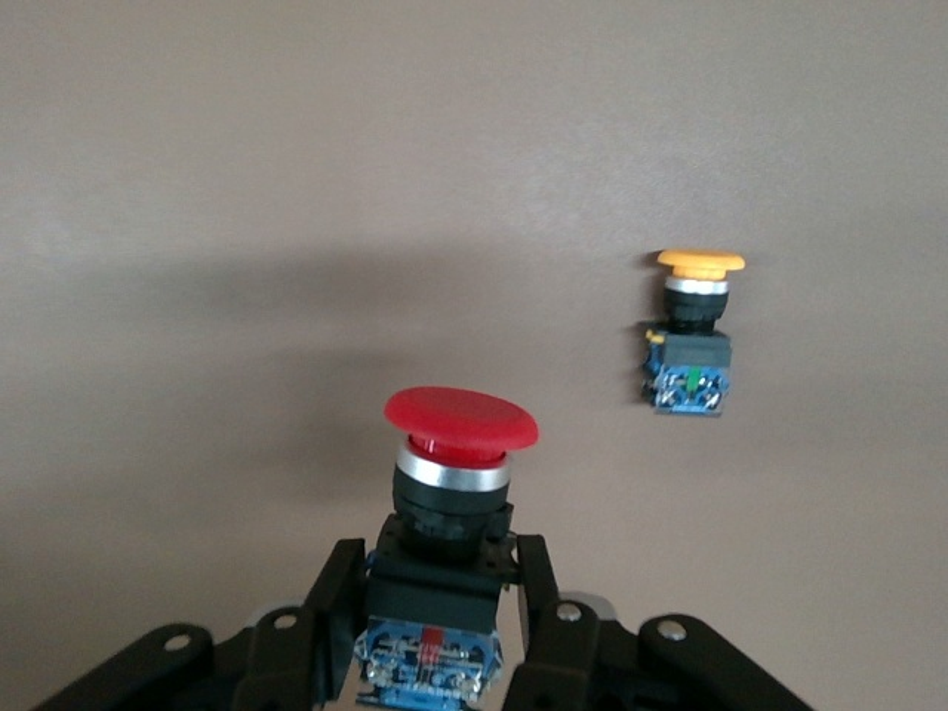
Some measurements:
- depth from camera for the red-capped button
Use a full sentence.
- The camera is separated from the red-capped button by 5.4 in.
- How long is the red-capped button from one end to the other? Use a full sentence.
- Tip to tip, the red-capped button measures about 1.5 in.
